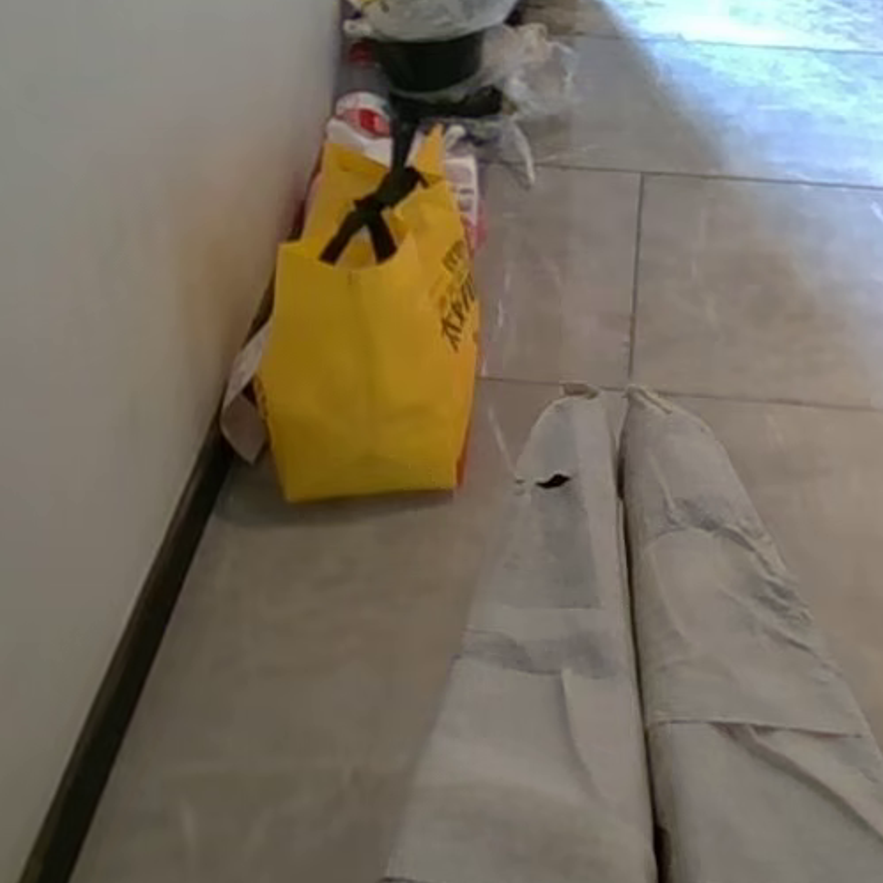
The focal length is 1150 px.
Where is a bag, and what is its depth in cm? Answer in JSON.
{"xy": [372, 338], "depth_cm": 87.8}
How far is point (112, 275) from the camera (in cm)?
80.9
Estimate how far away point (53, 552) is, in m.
0.753
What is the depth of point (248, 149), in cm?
106.8
